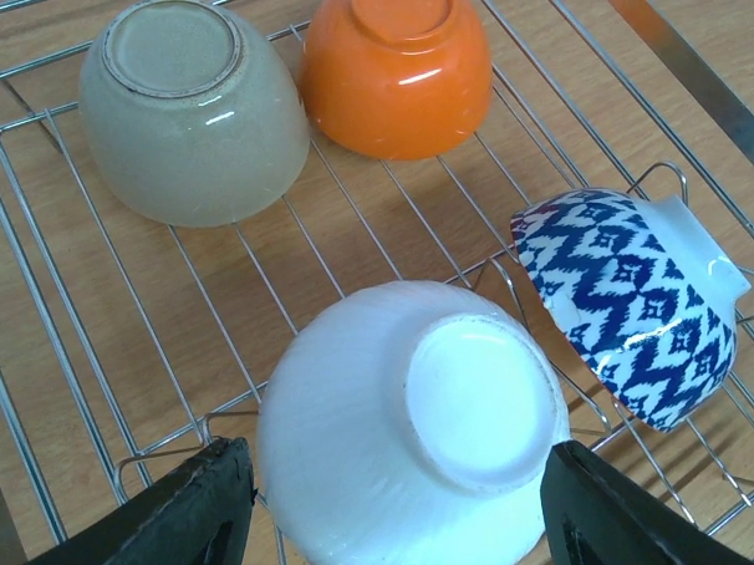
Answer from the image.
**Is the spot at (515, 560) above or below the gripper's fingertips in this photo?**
below

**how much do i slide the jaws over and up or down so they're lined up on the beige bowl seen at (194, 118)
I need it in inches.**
3.5in to the left and 1.9in up

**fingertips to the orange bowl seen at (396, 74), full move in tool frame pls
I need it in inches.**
0.1in to the left, 2.6in up and 7.8in forward

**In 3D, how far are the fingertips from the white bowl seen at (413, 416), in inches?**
1.7in

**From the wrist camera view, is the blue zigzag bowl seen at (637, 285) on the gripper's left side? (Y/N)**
N

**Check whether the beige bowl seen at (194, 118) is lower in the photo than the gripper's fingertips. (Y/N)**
N

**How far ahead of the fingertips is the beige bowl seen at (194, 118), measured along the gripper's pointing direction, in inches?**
5.9in

